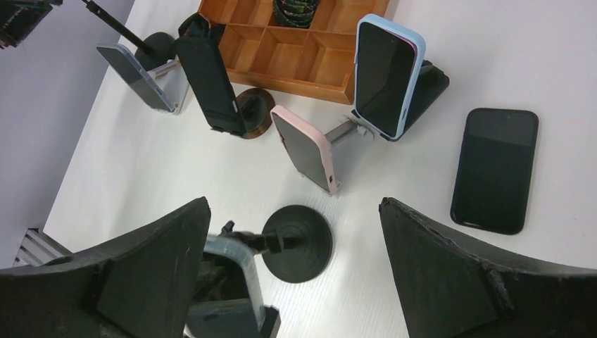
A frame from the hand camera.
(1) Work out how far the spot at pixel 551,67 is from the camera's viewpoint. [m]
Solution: Its depth is about 0.37 metres.
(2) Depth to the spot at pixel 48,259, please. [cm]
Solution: Roughly 68 centimetres from the viewpoint.
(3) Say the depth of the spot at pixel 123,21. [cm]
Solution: The spot at pixel 123,21 sits about 79 centimetres away.
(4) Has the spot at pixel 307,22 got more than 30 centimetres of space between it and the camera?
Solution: yes
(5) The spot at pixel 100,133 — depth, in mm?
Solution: It's about 699 millimetres away.
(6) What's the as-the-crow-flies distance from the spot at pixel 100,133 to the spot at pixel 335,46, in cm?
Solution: roughly 57 centimetres
